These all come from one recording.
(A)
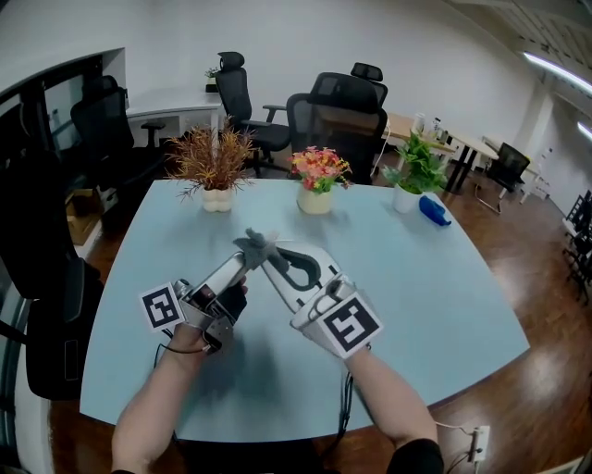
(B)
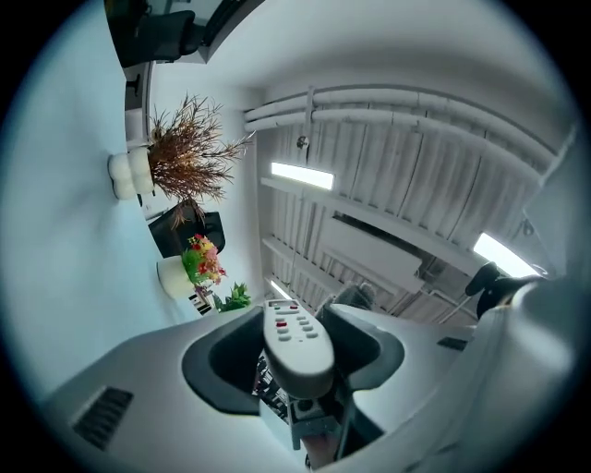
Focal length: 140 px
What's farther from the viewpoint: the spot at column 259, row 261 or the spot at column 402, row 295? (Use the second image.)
The spot at column 259, row 261
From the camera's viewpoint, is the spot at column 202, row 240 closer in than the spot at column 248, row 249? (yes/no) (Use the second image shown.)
Yes
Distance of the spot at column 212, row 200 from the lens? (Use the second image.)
About 2.61 meters
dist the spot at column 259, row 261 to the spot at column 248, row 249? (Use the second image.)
About 0.66 meters
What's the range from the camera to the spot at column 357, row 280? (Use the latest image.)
About 2.63 meters
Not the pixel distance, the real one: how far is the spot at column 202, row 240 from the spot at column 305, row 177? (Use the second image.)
About 1.88 meters
